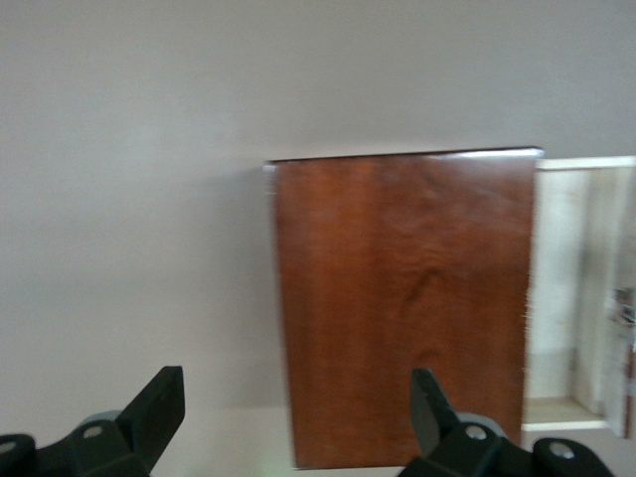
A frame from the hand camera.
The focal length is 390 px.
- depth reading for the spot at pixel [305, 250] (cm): 38.6
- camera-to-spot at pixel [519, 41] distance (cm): 53.8
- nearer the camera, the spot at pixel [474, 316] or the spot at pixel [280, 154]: spot at pixel [474, 316]
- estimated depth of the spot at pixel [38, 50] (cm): 55.2
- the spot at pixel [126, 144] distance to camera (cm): 57.6
